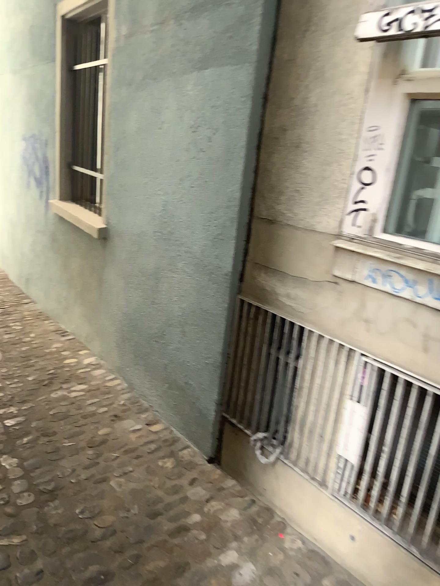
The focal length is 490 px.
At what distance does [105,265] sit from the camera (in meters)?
3.55

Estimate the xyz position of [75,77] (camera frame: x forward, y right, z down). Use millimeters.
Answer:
(4352, -1280, -1863)

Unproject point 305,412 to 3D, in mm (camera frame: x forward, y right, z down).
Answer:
(1978, 347, 509)

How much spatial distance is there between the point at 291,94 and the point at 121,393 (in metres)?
2.17

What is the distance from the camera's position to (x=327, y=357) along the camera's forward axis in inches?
73.2

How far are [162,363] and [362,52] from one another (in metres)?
1.92

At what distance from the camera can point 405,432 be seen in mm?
1701

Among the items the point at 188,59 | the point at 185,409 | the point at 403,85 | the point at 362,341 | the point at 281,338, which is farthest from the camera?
the point at 185,409

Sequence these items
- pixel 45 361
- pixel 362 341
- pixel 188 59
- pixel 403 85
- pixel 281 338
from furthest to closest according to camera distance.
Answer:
1. pixel 45 361
2. pixel 188 59
3. pixel 281 338
4. pixel 362 341
5. pixel 403 85

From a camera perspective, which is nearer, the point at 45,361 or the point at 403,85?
the point at 403,85

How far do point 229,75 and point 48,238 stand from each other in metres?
3.12

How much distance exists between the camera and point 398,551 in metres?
1.68

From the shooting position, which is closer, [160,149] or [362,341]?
[362,341]

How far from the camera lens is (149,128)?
2.86 m

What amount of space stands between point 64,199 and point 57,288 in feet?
2.73

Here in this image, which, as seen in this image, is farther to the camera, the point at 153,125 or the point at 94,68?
the point at 94,68

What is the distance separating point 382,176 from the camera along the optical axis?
5.28 feet

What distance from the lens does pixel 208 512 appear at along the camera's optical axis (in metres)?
2.14

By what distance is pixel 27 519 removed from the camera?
2.05m

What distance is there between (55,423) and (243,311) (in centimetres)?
138

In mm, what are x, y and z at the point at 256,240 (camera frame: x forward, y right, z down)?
(2127, 163, -202)

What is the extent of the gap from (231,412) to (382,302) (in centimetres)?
104

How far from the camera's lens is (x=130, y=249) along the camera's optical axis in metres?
3.19
